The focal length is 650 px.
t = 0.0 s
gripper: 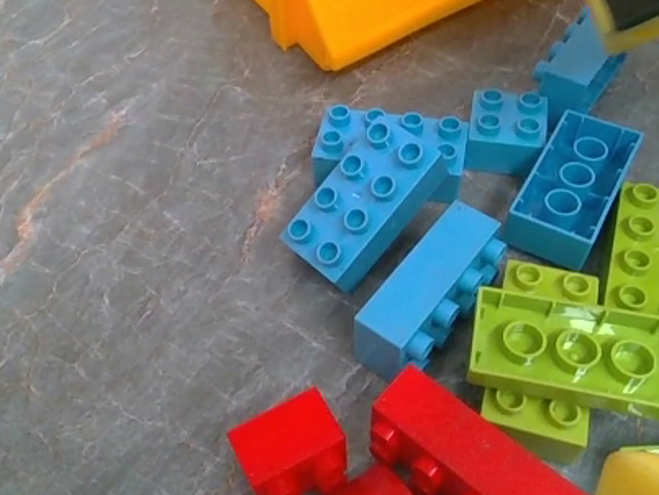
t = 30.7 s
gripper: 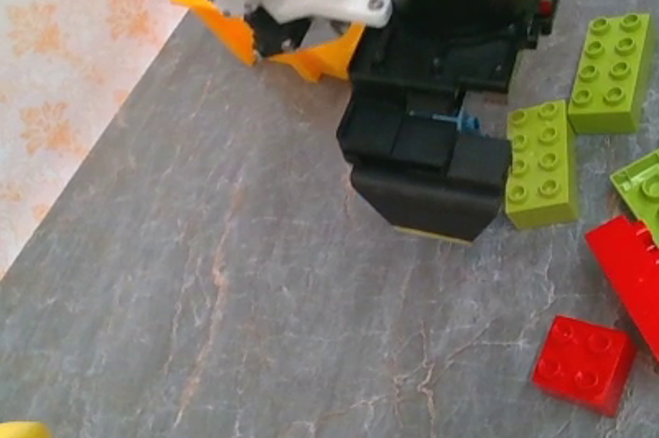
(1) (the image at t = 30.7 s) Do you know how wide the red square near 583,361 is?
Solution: Approximately 3.6 cm.
